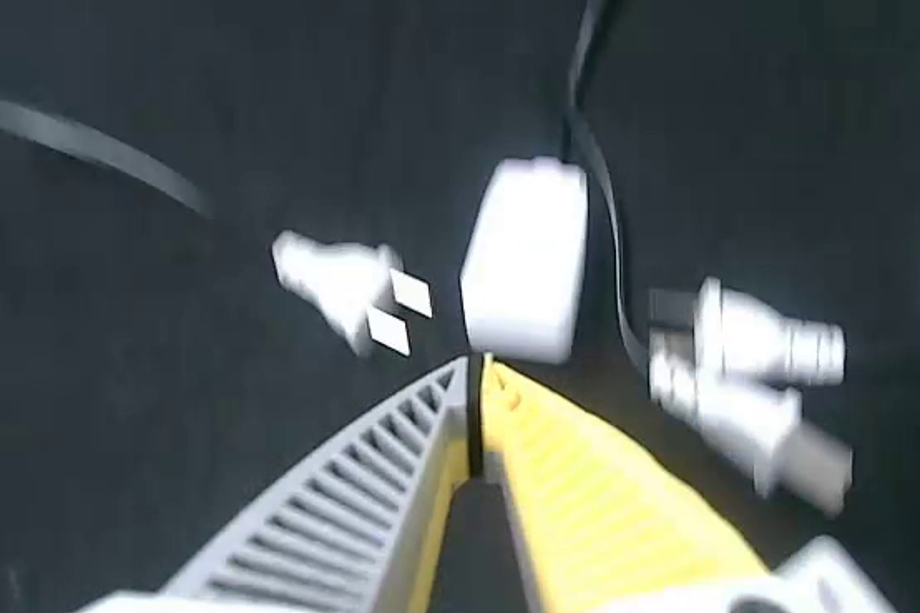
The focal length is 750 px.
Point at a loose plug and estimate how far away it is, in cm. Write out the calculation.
Position in the image: (341, 291)
Edges: (324, 317), (387, 247)
Apparent size = √((387 - 324)² + (317 - 247)²) = 94 px
Real size ≈ 2.8 cm
Depth = focal length × real size / apparent size = 750 × 2.8 / 94 = 22.3 cm
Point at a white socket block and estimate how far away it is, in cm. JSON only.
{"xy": [528, 261], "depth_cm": 20.1}
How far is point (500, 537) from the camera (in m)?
0.187
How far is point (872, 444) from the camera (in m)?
0.193
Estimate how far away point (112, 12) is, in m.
0.292
